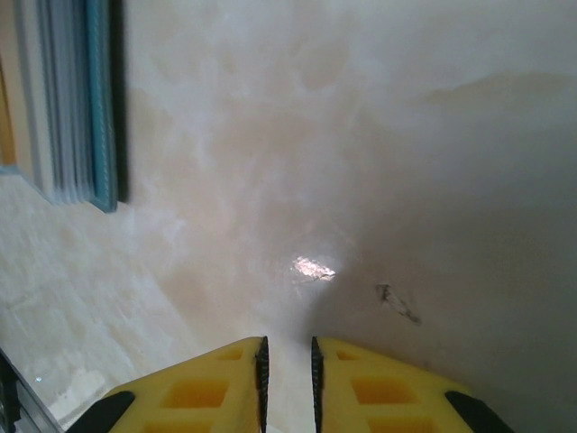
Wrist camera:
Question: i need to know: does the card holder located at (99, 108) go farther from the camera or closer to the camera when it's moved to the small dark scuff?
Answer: closer

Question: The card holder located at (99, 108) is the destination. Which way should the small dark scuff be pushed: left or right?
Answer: left

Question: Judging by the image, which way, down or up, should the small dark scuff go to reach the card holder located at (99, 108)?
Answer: up

